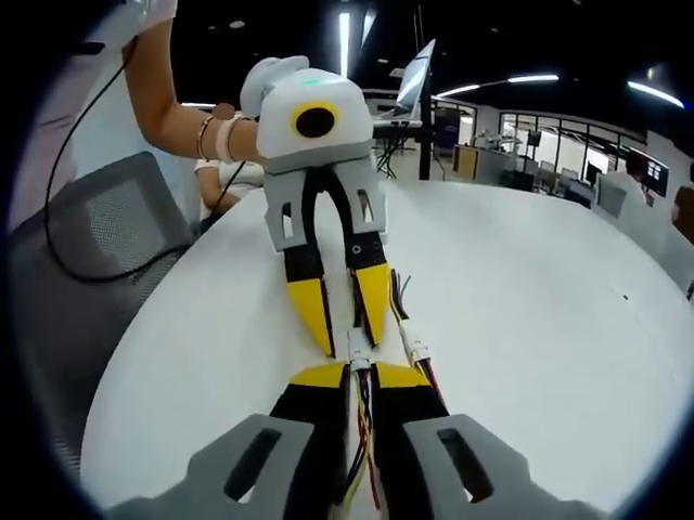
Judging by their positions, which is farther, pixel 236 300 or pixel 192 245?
pixel 192 245

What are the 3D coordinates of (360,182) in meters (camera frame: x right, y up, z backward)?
(0.005, 0.053, -0.148)

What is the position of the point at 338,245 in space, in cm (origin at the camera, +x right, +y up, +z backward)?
(-1.6, 1.7, -25.4)

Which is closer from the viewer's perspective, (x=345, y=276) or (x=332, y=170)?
(x=332, y=170)

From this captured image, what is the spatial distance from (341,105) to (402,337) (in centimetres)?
14.8

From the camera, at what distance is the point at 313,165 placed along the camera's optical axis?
14.7 centimetres

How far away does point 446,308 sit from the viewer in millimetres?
165

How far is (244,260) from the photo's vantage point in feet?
0.757

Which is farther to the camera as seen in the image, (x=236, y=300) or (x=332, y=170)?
(x=236, y=300)

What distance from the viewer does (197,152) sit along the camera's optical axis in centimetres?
22.9

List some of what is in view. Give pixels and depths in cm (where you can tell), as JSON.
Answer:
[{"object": "white connector", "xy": [358, 349], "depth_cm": 13.5}, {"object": "white plug", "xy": [418, 351], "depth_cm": 13.1}, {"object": "grey mesh chair", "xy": [98, 250]}]

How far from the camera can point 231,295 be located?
182mm

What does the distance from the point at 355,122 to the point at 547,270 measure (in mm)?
262

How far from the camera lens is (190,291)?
0.183m

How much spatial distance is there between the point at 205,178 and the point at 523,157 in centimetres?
549.3

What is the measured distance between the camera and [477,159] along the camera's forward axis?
368.5 cm

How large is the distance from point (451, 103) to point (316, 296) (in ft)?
22.078

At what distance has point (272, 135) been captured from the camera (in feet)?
0.375
